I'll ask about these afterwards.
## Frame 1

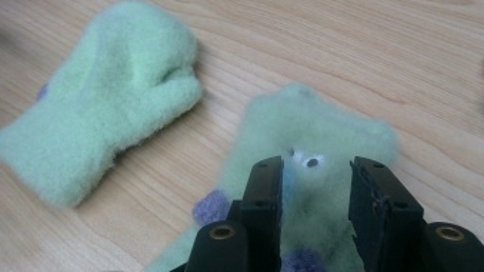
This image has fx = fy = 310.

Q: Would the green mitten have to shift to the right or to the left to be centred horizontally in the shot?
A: right
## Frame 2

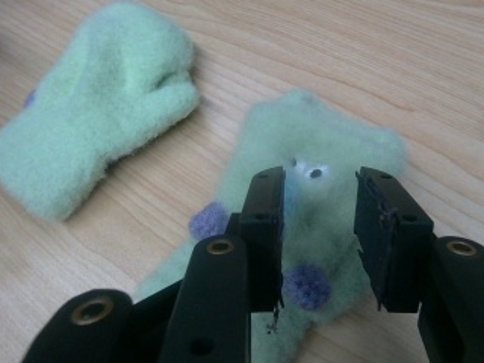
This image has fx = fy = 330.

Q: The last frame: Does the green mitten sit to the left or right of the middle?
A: left
